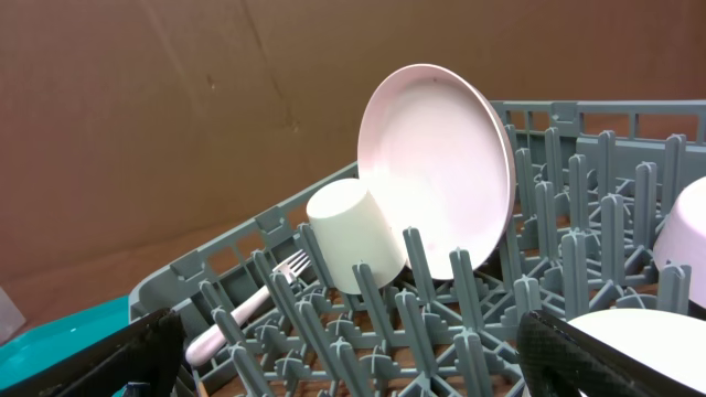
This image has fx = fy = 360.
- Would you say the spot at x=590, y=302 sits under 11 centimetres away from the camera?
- No
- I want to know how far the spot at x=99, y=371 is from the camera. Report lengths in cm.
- The depth is 6.4 centimetres.
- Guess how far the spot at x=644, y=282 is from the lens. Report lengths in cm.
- That's 27.6 centimetres.
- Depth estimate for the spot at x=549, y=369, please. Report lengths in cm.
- 8.1 centimetres, roughly.
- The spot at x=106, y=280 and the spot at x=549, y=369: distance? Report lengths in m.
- Close to 0.728 metres.
